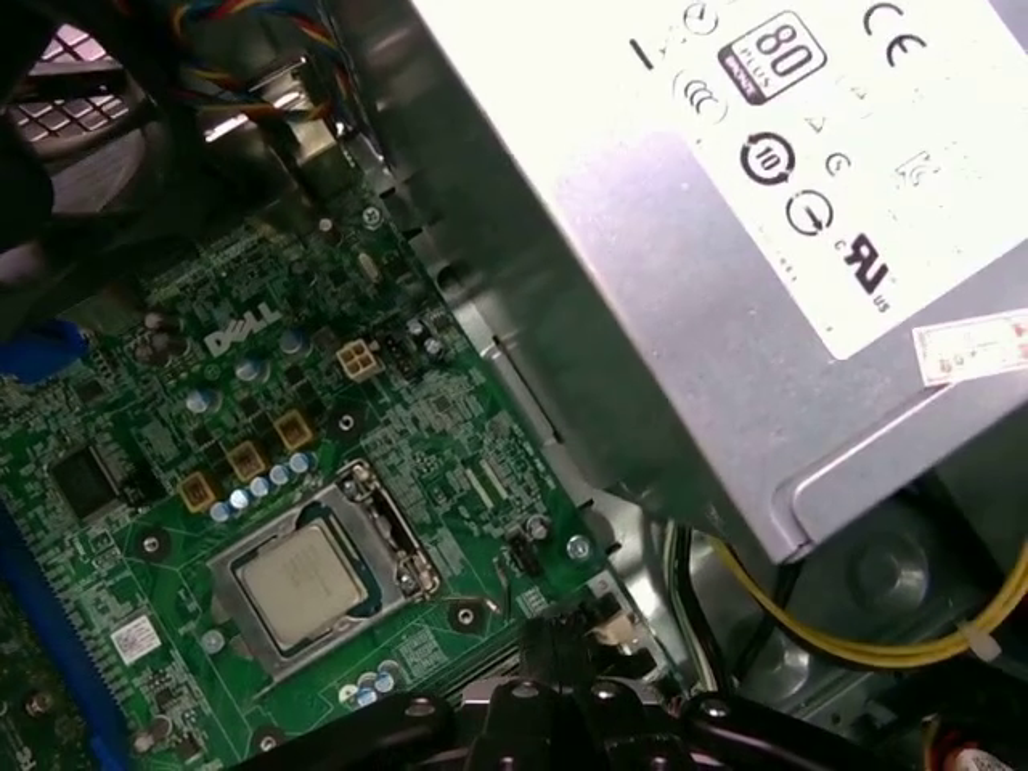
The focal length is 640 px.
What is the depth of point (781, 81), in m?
0.077
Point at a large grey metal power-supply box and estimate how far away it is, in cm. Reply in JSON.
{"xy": [709, 209], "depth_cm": 7.5}
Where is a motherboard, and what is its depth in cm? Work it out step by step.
Position in the image: (291, 514)
Endpoints: (57, 595), (499, 385)
Size in pixels = sqrt((499 - 57)^2 + (595 - 385)^2) = 489 px
True size ≈ 16.0 cm
Distance from the camera = focal length * true size / size in pixels = 640 * 16.0 / 489 = 20.9 cm
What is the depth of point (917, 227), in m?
0.076
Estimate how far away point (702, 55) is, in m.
0.077
